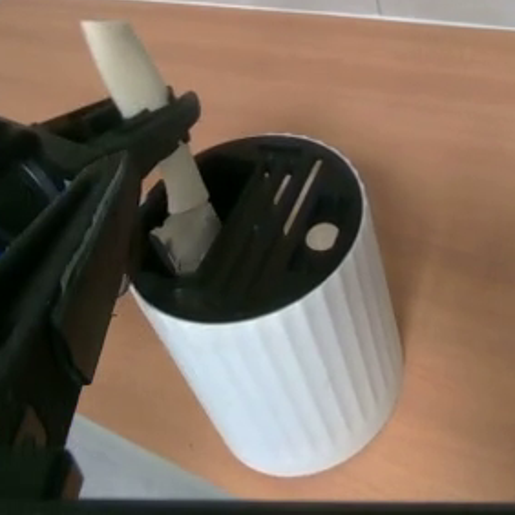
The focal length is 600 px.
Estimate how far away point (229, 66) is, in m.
0.803
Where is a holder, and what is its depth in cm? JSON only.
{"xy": [273, 335], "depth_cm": 32.6}
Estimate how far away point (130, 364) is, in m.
0.552
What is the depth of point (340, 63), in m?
0.759
